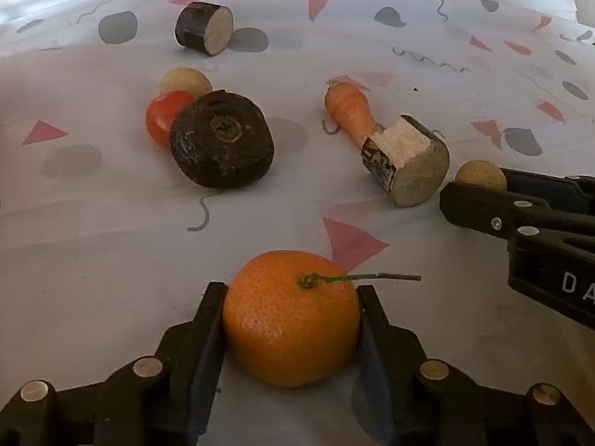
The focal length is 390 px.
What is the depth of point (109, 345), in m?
0.10
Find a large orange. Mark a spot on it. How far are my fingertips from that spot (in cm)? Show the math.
Where the fingertips would meet: at (287, 293), depth ≈ 13.1 cm
Large orange: at (290, 335), depth ≈ 9.2 cm
Ahead = object depth - fingertip depth = 9.2 - 13.1 = -3.9 cm
Right of the fingertips ≈ 0.1 cm
Down from the fingertips ≈ 0.1 cm
Total distance = √(ahead² + right² + down²) = √((-3.9)² + 0.1² + 0.1²) = 3.9 cm
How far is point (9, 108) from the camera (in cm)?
19.0
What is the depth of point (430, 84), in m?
0.24
